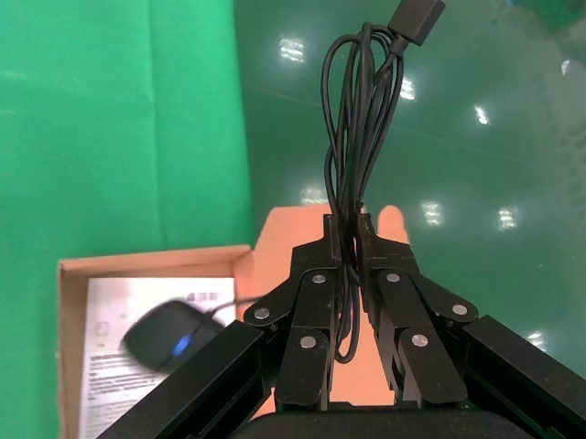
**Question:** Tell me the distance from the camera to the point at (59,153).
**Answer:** 40.3 centimeters

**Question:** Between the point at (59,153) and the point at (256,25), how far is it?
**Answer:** 33.4 centimeters

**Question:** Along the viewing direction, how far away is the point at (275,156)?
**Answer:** 53.5 centimeters

